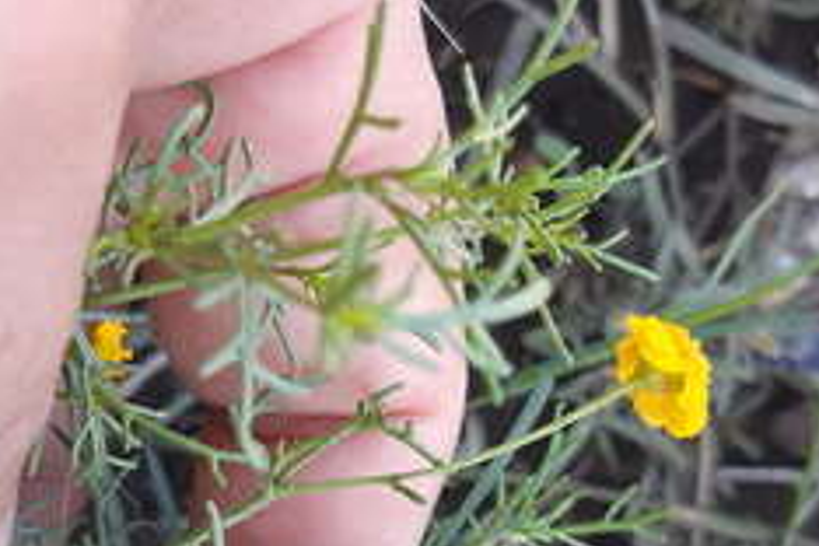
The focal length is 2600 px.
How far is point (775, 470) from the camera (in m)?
0.376
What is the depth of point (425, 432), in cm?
29.9
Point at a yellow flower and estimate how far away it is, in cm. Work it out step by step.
Location: (666, 376)
Opposite edges: (631, 316), (694, 435)
Size in the image = √((694 - 631)² + (435 - 316)²) = 135 px
Physical size ≈ 1.4 cm
Depth = focal length · physical size / size in the image = 2600 · 1.4 / 135 = 27.0 cm
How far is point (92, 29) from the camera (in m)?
0.219
